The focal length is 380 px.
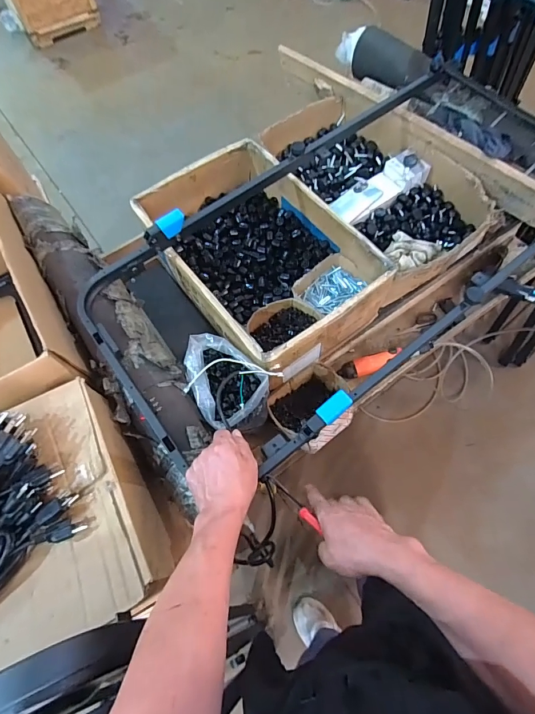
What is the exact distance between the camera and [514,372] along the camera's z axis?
1478mm

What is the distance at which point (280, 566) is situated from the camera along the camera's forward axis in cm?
129.1

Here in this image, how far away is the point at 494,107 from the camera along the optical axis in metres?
0.913

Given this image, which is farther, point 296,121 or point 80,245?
point 296,121

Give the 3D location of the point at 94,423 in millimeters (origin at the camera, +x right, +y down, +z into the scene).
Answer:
(-267, 102, 587)

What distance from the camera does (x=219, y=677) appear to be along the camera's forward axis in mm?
348

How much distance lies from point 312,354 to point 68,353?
1.522 feet

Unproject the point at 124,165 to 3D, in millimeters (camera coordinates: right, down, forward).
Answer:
(-726, -974, 1936)

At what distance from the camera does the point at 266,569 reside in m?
1.278

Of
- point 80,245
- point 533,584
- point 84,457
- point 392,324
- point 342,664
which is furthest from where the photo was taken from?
point 533,584

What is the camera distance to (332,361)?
35.58 inches

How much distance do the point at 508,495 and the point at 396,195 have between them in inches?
43.87

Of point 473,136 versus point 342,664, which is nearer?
point 342,664

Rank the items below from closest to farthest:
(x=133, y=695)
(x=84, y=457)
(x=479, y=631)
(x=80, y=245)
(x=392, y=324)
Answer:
(x=133, y=695), (x=479, y=631), (x=84, y=457), (x=80, y=245), (x=392, y=324)

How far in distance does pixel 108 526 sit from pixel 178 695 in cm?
26.9

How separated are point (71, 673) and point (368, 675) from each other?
30.4cm

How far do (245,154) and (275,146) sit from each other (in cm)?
15.4

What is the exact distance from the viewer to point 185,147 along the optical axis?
2003mm

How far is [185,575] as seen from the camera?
414mm

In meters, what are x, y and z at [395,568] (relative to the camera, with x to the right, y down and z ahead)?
(0.145, 0.239, 0.430)

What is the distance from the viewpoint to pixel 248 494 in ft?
1.674

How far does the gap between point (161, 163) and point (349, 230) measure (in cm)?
157.7

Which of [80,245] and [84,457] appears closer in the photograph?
[84,457]
